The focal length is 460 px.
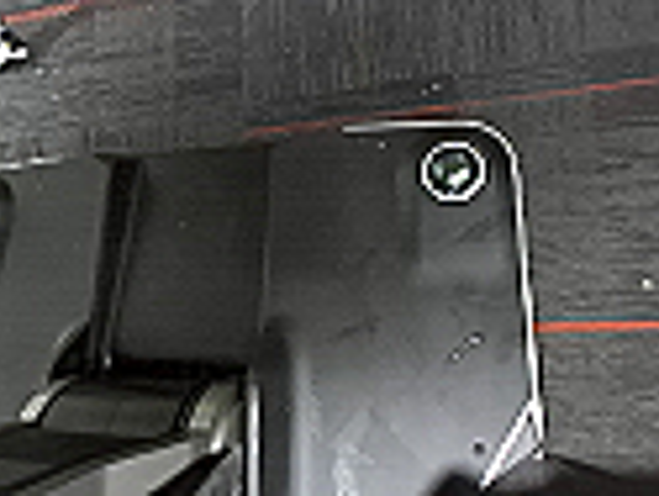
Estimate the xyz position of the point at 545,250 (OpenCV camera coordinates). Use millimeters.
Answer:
(307, 4, 667)

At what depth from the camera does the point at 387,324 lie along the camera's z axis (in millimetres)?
407

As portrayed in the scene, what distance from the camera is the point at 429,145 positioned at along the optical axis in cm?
43.4

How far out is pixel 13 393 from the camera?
1.520 ft

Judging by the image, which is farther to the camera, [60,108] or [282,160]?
[60,108]

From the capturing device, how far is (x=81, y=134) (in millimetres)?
810

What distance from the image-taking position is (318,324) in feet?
1.370

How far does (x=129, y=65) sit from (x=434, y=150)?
63.9cm

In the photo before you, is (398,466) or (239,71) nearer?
(398,466)

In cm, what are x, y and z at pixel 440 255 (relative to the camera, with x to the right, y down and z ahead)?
(9.7, 0.7, 41.1)

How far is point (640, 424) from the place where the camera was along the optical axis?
0.644 meters

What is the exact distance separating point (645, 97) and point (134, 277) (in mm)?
713

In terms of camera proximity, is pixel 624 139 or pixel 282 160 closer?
pixel 282 160

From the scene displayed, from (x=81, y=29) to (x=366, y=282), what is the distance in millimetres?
781

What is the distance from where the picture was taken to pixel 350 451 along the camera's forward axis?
0.388 metres

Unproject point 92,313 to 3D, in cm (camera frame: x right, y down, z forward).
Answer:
(-24.7, 6.9, 46.7)

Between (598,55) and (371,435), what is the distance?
0.621 metres

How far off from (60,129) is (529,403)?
86.1 centimetres

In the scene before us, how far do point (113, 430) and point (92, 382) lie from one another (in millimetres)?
71

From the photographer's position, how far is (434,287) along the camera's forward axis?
15.99 inches

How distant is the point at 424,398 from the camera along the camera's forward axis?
1.274 ft
